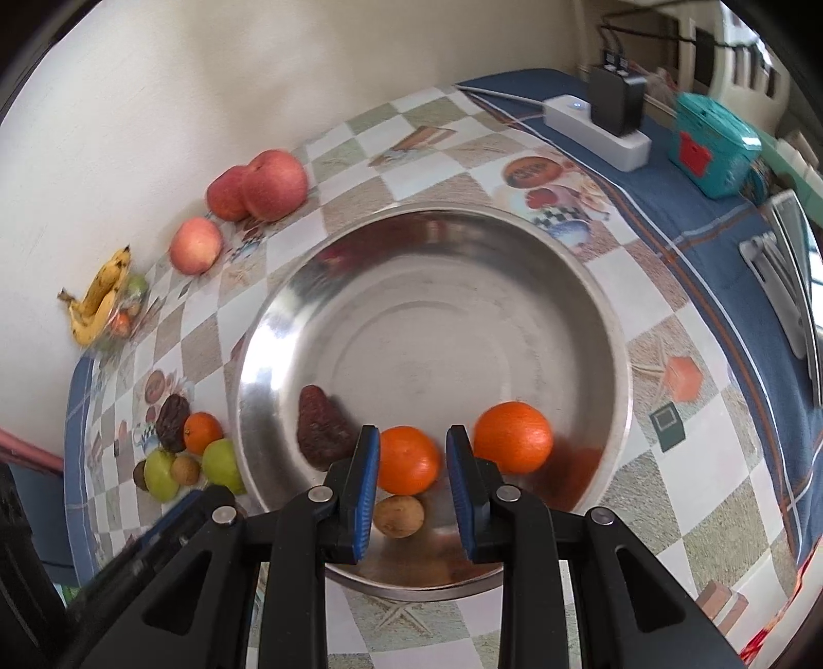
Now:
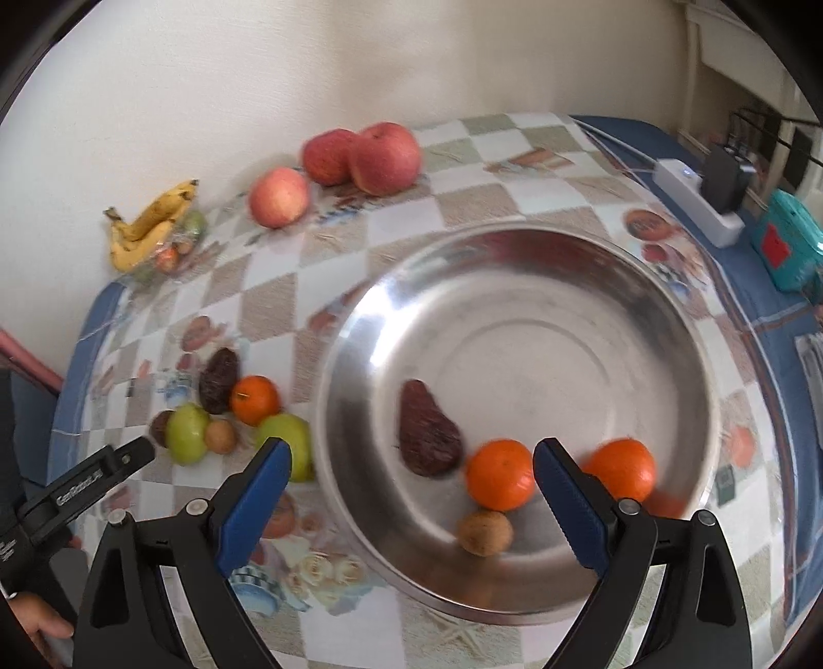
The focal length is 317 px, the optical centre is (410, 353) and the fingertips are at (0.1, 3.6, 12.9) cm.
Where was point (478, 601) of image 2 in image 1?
[408, 581]
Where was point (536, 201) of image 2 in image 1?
[410, 184]
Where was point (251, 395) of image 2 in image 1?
[194, 431]
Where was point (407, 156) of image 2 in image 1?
[289, 178]
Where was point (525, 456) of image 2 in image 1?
[420, 439]
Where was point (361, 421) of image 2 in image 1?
[274, 433]
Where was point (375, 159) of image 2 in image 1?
[260, 189]
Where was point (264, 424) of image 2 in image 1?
[204, 453]
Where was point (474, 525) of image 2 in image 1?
[387, 511]
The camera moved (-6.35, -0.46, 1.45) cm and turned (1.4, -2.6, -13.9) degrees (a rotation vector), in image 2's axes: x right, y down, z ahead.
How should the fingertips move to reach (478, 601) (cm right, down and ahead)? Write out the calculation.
In image 1: (408, 581)
Lens distortion: too large to triangulate
Estimated depth ≈ 11.0 cm
Right of the camera ≈ 3.1 cm
Down from the camera ≈ 11.4 cm
Offset = (right, down, depth) - fingertips = (3.1, 11.4, 11.0) - (0.1, 3.6, 12.9) = (3.0, 7.8, -1.9) cm
If I closed now, would that point be between the fingertips? no
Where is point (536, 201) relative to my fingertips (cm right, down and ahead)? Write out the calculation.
In image 1: (410, 184)
Lens distortion: too large to triangulate
Estimated depth ≈ 24.2 cm
Right of the camera ≈ 11.2 cm
Down from the camera ≈ -13.5 cm
Offset = (right, down, depth) - fingertips = (11.2, -13.5, 24.2) - (0.1, 3.6, 12.9) = (11.1, -17.1, 11.3) cm
If I closed now, would that point be between the fingertips? no
